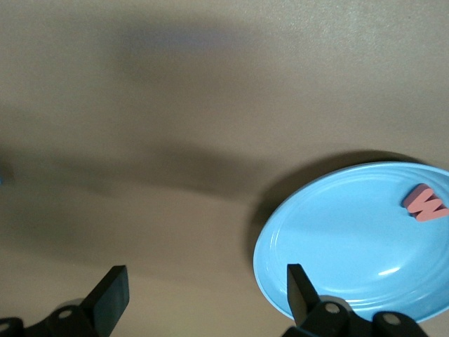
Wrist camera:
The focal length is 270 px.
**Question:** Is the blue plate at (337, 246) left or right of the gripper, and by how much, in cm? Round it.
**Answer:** right 12

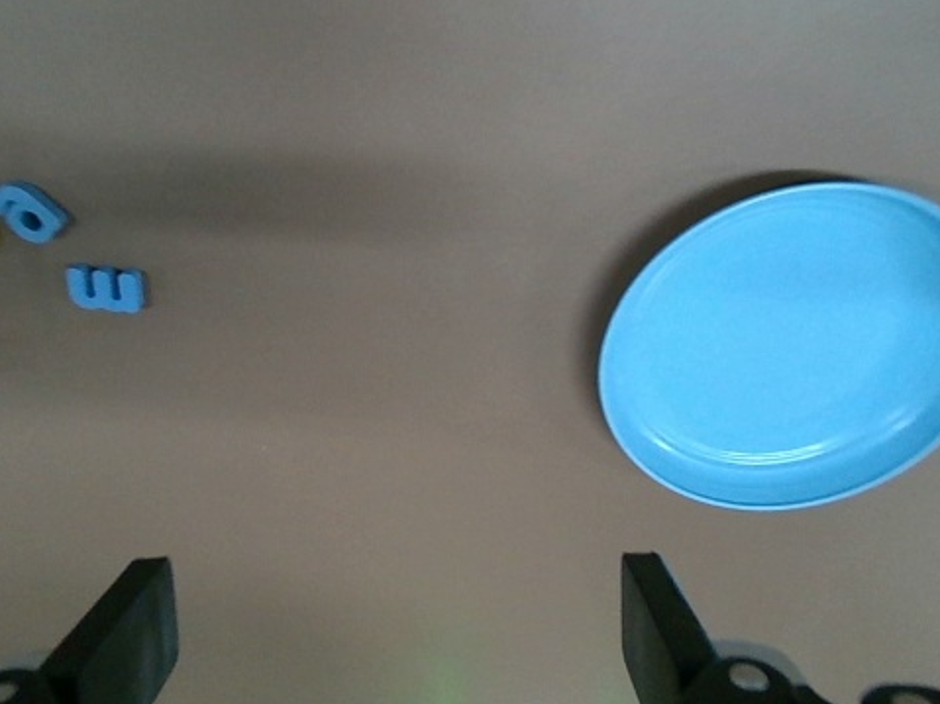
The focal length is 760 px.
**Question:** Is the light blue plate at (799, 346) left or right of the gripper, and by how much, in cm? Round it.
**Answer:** right 20

